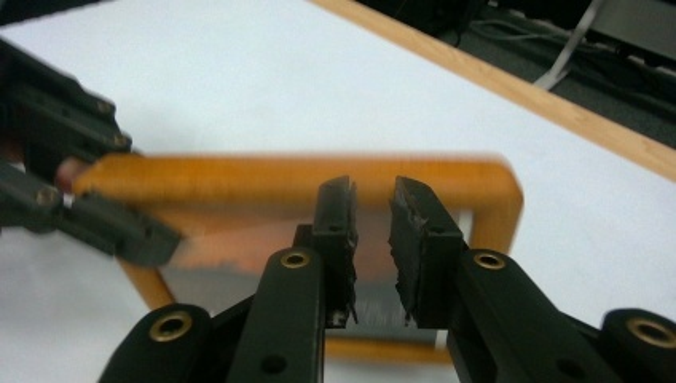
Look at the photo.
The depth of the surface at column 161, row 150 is 307mm.
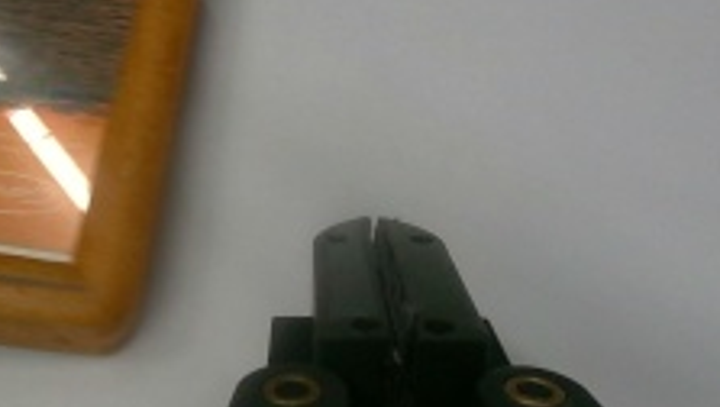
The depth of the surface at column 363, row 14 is 206mm.
